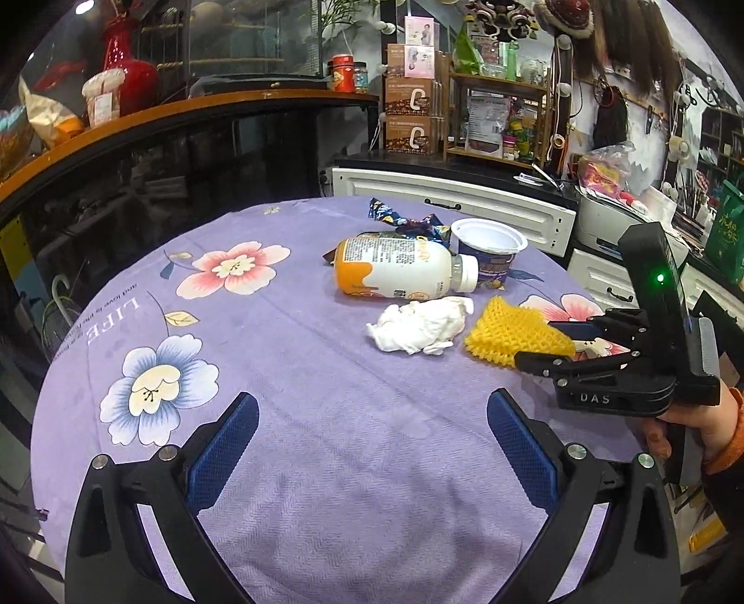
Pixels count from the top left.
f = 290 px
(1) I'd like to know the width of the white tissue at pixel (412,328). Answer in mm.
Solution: 45
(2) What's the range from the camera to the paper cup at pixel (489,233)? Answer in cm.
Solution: 34
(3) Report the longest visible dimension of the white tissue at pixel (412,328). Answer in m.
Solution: 0.08
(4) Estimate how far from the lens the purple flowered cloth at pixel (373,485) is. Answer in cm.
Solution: 15
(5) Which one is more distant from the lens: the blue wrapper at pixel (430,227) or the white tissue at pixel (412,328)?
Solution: blue wrapper
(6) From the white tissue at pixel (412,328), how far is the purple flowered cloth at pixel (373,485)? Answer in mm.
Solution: 128
